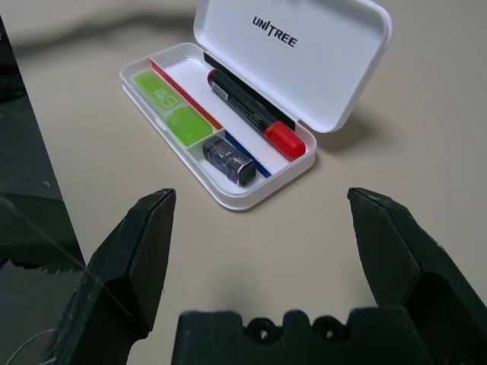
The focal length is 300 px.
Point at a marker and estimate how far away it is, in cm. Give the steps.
Location: (276, 132)
Endpoints: (247, 123), (262, 106)
Size in pixels = √((262 − 247)² + (123 − 106)²) = 23 px
Physical size ≈ 1.8 cm
Depth = focal length × physical size / size in pixels = 300 × 1.8 / 23 = 23.5 cm
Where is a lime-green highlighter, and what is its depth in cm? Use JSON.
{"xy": [190, 127], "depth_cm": 23.7}
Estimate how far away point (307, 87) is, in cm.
23.2
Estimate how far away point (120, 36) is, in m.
0.35
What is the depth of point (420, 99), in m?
0.27
